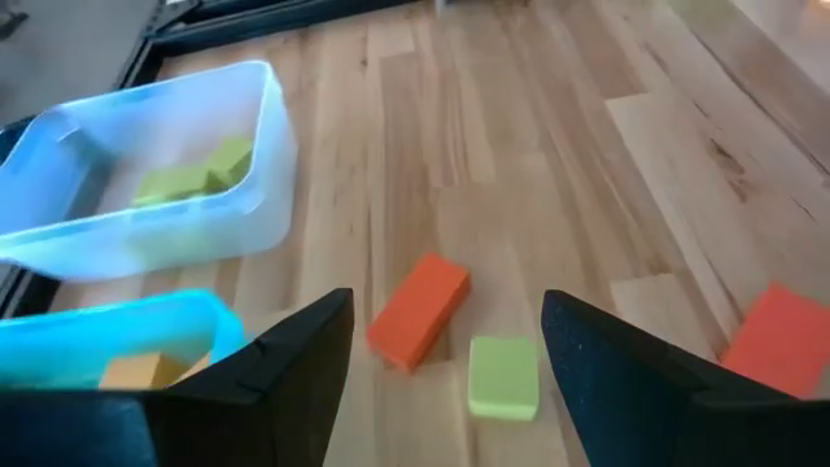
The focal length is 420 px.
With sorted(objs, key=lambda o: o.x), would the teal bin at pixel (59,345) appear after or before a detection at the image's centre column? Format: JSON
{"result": "before"}

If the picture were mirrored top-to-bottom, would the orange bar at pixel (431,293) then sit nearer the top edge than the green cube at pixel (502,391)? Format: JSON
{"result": "no"}

